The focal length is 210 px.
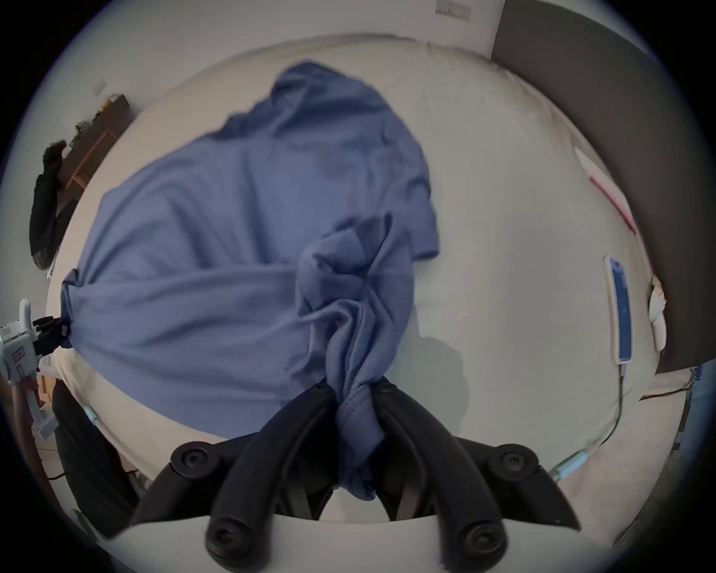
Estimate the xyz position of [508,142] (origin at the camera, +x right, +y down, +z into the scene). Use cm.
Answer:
(22.7, -21.9, 21.7)

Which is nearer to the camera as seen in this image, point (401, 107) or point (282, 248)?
point (282, 248)

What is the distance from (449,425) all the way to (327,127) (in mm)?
330

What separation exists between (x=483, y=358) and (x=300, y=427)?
0.454ft

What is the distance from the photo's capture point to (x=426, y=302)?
0.493ft

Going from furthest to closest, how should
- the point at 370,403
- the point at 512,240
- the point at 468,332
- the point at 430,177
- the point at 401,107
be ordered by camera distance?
1. the point at 401,107
2. the point at 430,177
3. the point at 512,240
4. the point at 468,332
5. the point at 370,403

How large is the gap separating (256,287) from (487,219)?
0.716 feet

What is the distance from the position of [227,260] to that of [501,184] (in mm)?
303

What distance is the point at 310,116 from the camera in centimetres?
20.9

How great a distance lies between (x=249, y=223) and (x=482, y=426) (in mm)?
274

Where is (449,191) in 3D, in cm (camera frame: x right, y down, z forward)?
(8.9, -9.3, 18.1)

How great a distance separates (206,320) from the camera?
16.1cm

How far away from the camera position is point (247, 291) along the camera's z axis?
162 mm

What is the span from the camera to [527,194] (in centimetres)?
18.5

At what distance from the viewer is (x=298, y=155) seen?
0.200 m

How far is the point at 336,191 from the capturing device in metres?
0.184

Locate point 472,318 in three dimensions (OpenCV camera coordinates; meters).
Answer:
(0.087, 0.024, 0.145)

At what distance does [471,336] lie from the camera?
14.2 centimetres

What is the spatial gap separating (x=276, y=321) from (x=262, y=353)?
0.097 ft

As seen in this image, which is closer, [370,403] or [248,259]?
[370,403]

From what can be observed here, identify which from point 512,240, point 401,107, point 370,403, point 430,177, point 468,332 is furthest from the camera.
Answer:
point 401,107

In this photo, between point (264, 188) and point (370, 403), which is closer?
point (370, 403)

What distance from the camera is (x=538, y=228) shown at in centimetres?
17.0
